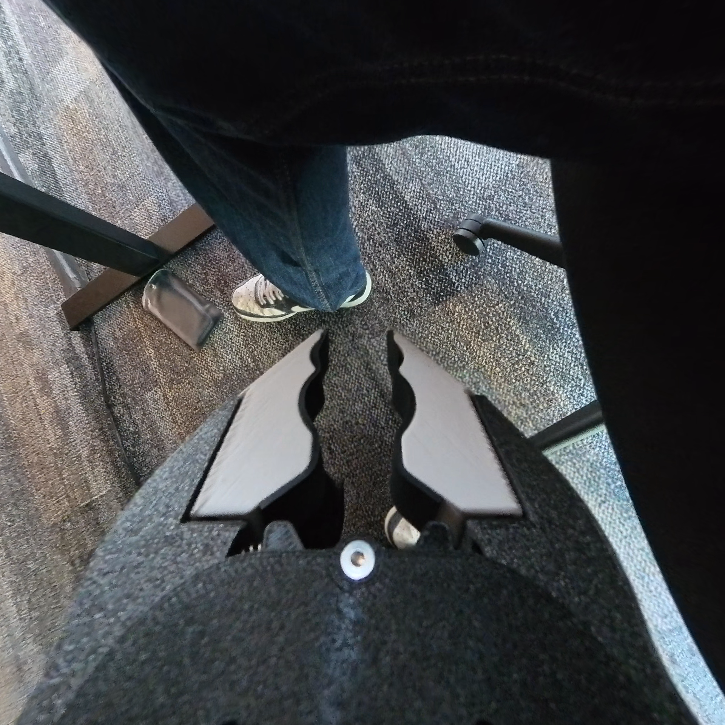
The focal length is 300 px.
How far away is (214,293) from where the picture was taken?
70.3 centimetres

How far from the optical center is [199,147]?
0.783 feet

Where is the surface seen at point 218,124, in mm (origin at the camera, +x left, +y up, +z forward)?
(88, 146, 186)

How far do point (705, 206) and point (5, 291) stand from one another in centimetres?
138.4

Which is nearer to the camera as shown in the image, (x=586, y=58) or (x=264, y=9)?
(x=586, y=58)

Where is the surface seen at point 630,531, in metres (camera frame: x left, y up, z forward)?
(-0.440, -0.278, 0.499)

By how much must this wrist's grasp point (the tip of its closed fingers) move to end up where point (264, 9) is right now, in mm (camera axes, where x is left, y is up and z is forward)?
(39, 124, -33)

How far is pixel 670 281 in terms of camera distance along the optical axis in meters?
0.132

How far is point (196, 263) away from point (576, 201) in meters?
0.764

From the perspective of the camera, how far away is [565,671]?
0.040 meters

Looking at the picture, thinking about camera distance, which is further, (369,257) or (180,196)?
(180,196)

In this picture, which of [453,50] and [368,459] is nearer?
[453,50]

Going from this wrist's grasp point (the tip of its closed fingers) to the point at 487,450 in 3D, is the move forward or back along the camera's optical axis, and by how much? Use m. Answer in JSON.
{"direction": "back", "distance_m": 0.077}

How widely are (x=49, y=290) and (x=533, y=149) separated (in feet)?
3.813

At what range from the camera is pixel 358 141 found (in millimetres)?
138

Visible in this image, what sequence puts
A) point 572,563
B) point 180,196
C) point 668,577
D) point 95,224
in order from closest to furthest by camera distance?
point 572,563 → point 668,577 → point 95,224 → point 180,196

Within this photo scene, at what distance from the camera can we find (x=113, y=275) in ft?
2.459

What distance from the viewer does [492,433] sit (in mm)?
81

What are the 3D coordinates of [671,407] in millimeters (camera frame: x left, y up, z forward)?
(-143, -21, 141)

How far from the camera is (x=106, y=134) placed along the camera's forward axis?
792 millimetres

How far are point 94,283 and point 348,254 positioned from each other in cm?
71.7

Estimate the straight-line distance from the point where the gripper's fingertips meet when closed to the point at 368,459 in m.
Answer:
0.504

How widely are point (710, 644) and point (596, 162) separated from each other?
0.226 meters

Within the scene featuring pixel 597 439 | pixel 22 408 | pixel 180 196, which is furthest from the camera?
pixel 22 408

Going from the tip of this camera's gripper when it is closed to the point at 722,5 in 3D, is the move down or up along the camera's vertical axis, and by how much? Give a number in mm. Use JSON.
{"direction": "up", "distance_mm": 66}

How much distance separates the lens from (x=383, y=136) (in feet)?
0.480

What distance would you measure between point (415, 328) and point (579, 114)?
1.723ft
